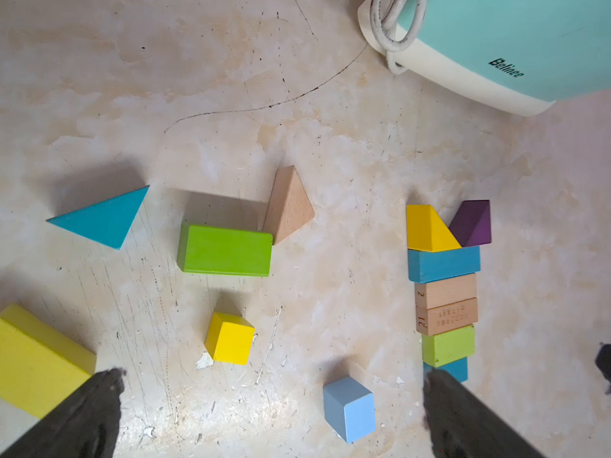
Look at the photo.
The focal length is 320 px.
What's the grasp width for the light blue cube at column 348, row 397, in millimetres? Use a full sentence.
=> The light blue cube at column 348, row 397 has a width of 40 mm.
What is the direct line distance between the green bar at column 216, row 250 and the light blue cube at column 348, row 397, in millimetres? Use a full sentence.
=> The estimated distance from the light blue cube at column 348, row 397 to the green bar at column 216, row 250 is 162 mm.
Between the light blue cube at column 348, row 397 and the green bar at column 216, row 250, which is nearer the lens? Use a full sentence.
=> Depth-wise, of the green bar at column 216, row 250 and the light blue cube at column 348, row 397, the nearer is the green bar.
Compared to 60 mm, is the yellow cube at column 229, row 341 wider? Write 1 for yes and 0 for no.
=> 0
